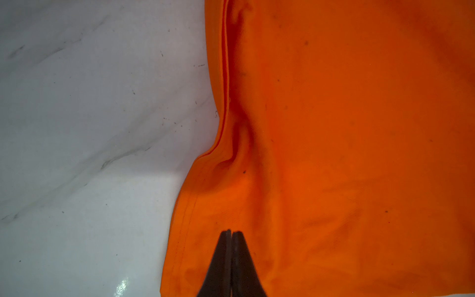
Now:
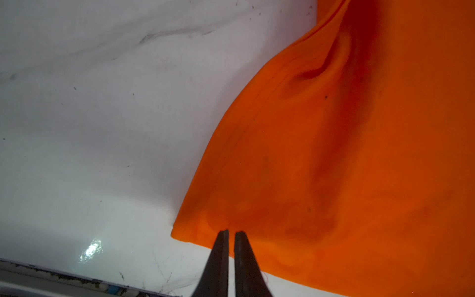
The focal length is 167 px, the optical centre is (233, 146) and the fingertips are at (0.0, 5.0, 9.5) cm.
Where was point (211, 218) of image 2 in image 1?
[187, 276]
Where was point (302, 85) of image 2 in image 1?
[223, 171]
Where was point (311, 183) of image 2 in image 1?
[252, 233]
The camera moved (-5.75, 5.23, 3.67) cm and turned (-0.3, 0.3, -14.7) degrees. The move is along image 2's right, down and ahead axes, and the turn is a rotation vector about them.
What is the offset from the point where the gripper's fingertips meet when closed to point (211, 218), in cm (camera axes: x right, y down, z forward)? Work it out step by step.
Same point in image 1: (187, 276)
Lens distortion: small
Without the rotation = (187, 276) rotated by (0.3, -0.3, 14.7) degrees = (155, 259)
Disparity in x = 155 - 211 = -56 px
Pixels from centre = 155 - 233 = -78 px
Depth = (focal length × move right - pixels from centre × move ahead) / disparity = (167 × (-5.75) - (-78) × 3.67) / (-56) = (-960.25 - (-286.26)) / (-56) = -673.99 / (-56) = 12.0 cm
Right of the camera ≈ -1.6 cm
Down from the camera ≈ 4.8 cm
From the fingertips = (right, down, depth) - fingertips = (-1.6, 4.8, 12.0) - (0.0, 5.0, 9.5) = (-1.6, -0.2, 2.5) cm
If I closed now, would that point be between the fingertips? no
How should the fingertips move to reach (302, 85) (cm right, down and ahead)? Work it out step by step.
Same point in image 1: (223, 171)
Lens distortion: small
Without the rotation = (223, 171) rotated by (0.3, -0.3, 14.7) degrees = (216, 167)
Disparity in x = 216 - 302 = -86 px
Pixels from centre = 216 - 233 = -17 px
Depth = (focal length × move right - pixels from centre × move ahead) / disparity = (167 × (-5.75) - (-17) × 3.67) / (-86) = (-960.25 - (-62.39)) / (-86) = -897.86 / (-86) = 10.4 cm
Right of the camera ≈ 4.3 cm
Down from the camera ≈ -3.6 cm
From the fingertips = (right, down, depth) - fingertips = (4.3, -3.6, 10.4) - (0.0, 5.0, 9.5) = (4.3, -8.6, 0.9) cm
If I closed now, would that point be between the fingertips? no
